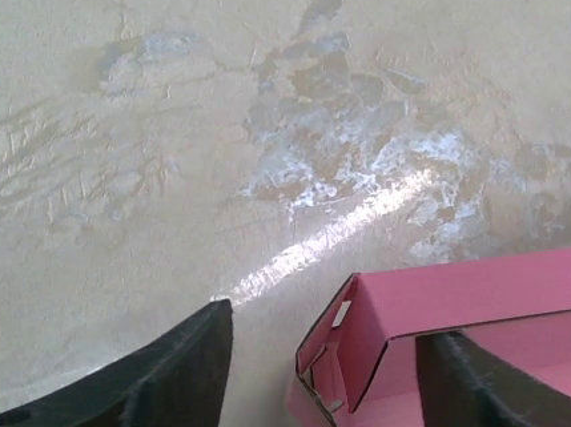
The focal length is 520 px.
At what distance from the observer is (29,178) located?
216 mm

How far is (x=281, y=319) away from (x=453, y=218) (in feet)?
0.285

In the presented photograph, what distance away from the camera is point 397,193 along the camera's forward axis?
0.735 feet

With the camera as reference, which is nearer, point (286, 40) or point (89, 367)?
point (89, 367)

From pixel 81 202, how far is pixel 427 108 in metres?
0.154

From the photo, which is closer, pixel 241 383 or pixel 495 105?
pixel 241 383

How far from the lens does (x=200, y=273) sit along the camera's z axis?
0.687ft

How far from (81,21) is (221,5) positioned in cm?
6.0

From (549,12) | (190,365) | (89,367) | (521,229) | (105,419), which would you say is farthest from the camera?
(549,12)

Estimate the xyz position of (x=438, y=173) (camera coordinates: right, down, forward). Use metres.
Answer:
(0.069, -0.018, 0.228)

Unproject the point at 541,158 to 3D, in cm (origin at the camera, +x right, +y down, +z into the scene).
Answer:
(12.1, -2.6, 23.4)

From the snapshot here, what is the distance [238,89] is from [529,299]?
0.157 metres

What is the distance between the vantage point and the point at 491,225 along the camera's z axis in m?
0.223

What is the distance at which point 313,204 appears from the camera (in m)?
0.220

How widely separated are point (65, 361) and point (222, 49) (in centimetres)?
14.3

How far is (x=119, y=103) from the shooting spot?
0.746 feet

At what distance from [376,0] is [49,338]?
205mm

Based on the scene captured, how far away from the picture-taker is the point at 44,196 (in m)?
0.215

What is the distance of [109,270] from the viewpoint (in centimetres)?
20.8

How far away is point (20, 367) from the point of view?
196mm

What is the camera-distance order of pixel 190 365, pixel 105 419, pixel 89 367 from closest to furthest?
1. pixel 105 419
2. pixel 190 365
3. pixel 89 367

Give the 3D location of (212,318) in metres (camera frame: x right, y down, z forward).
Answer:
(-0.017, 0.025, 0.128)

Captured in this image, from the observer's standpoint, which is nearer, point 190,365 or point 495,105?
point 190,365
